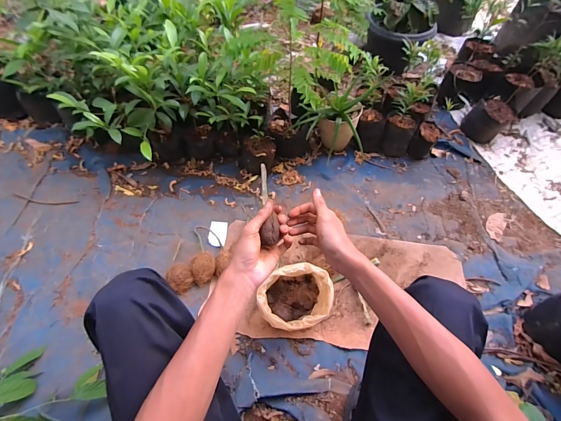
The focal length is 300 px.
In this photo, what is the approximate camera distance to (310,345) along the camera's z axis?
0.847m

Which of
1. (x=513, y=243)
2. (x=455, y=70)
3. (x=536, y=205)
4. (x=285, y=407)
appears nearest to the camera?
(x=285, y=407)

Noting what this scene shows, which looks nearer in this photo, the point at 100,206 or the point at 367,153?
the point at 100,206

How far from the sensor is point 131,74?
877 millimetres

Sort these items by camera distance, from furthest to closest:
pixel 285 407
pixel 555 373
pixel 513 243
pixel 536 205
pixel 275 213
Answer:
1. pixel 536 205
2. pixel 513 243
3. pixel 555 373
4. pixel 285 407
5. pixel 275 213

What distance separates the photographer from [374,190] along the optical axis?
1.168 m

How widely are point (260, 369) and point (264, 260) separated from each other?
1.539ft

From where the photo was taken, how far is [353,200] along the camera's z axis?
44.87 inches

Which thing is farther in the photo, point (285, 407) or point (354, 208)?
point (354, 208)

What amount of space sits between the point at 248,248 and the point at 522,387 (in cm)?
86.2

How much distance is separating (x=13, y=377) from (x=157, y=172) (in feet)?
2.474

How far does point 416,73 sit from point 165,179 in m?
1.352

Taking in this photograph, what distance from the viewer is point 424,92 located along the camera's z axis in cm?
112.1

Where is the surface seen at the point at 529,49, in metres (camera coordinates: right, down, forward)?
(1.221, -0.792, 1.457)

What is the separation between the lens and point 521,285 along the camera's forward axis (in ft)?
3.122

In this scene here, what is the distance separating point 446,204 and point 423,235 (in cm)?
19.5

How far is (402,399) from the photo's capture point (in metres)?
0.422

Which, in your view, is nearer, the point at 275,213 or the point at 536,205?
the point at 275,213

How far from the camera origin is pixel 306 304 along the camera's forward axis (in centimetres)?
83.2

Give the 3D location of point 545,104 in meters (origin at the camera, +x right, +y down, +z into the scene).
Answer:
(1.274, -0.511, 1.428)

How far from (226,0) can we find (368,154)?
0.788 metres

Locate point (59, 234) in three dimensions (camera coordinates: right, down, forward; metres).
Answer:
(-0.753, 0.081, 1.012)

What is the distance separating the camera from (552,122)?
1.441 meters
